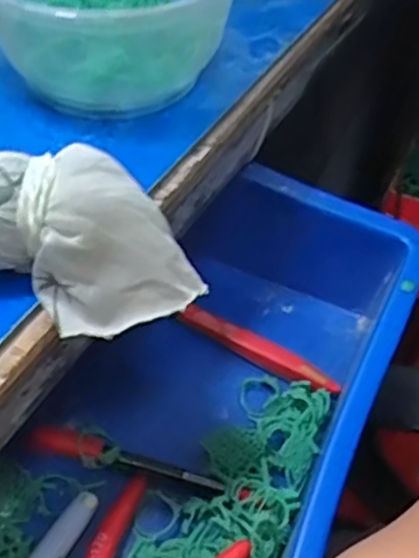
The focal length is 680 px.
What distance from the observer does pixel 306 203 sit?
0.410m

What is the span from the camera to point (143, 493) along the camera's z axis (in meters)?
0.351

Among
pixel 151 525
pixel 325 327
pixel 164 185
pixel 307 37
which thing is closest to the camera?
pixel 164 185

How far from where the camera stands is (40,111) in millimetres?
331

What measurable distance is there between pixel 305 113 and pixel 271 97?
56.8 centimetres

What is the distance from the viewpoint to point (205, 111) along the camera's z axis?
0.346m

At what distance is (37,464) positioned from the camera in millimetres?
352

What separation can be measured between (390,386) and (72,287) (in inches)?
9.50

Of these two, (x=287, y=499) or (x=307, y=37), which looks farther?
(x=307, y=37)

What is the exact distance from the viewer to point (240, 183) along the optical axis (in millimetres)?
417

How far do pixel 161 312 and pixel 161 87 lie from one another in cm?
12.4

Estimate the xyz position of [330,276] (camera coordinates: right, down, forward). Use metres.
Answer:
(0.074, 0.000, 0.440)

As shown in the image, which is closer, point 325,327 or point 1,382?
point 1,382

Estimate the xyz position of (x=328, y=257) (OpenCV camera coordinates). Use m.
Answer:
(0.071, -0.012, 0.431)

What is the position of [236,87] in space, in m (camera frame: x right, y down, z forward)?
(0.012, -0.092, 0.359)

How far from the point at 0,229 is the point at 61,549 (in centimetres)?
17.2

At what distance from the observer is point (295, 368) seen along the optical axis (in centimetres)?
40.9

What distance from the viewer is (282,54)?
38.0 centimetres

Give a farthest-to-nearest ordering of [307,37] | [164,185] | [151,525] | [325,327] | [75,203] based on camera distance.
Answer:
[325,327], [307,37], [151,525], [164,185], [75,203]

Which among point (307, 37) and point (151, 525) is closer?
point (151, 525)

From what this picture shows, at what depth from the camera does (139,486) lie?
13.75 inches

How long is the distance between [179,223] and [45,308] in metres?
0.112

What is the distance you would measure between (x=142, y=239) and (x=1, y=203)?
0.052 metres
